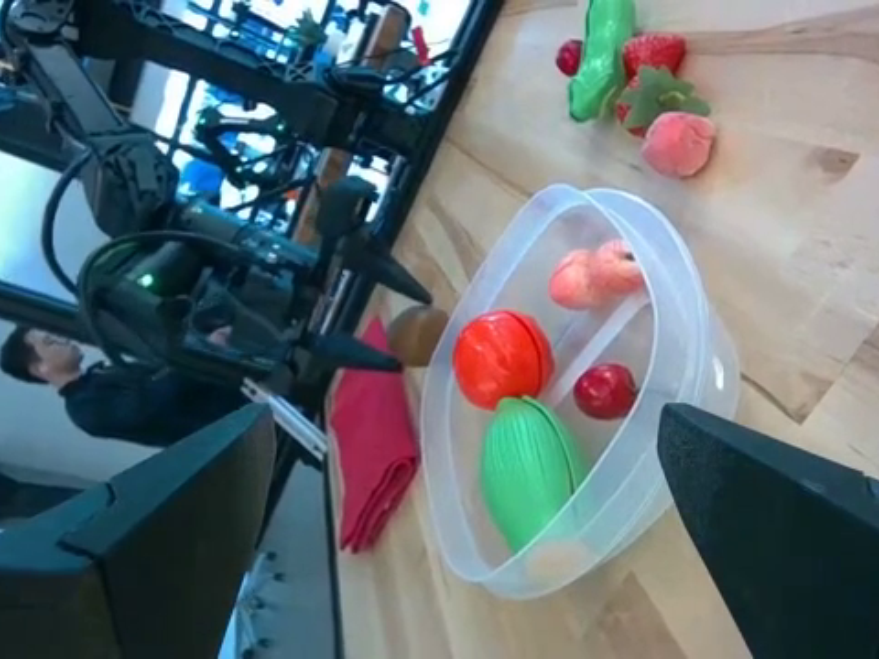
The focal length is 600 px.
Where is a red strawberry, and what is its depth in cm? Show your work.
Position in the image: (656, 48)
Opposite edges: (623, 57), (685, 51)
Apparent size = sqrt((685 - 623)**2 + (57 - 51)**2) = 62 px
Physical size ~ 3.2 cm
Distance from the camera = focal length * physical size / apparent size = 600 * 3.2 / 62 = 31.0 cm
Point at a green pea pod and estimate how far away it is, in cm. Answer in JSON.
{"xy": [599, 81], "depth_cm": 35.2}
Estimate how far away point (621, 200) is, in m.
0.258
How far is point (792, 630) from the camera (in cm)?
7.7
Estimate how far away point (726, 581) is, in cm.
9.0
